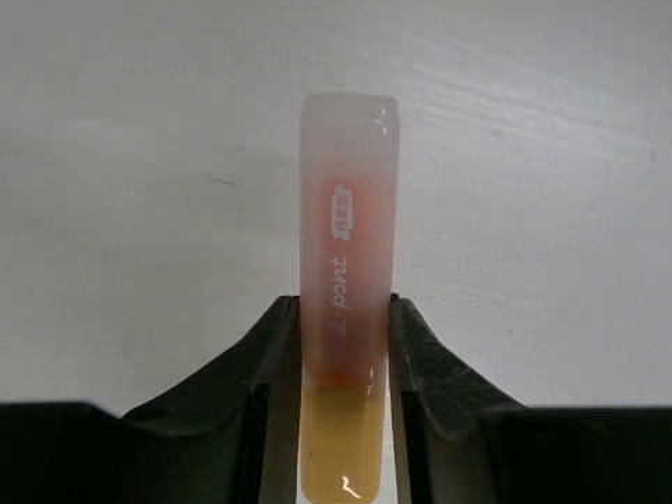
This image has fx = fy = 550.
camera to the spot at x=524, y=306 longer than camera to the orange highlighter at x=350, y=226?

Yes

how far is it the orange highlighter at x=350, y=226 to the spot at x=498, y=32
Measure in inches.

Roughly 6.0 inches

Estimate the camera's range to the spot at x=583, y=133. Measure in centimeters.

Roughly 24.5 centimeters

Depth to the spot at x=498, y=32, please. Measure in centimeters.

Roughly 23.6 centimeters

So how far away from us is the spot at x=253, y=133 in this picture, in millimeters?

Roughly 242 millimeters

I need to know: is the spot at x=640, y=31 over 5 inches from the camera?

Yes

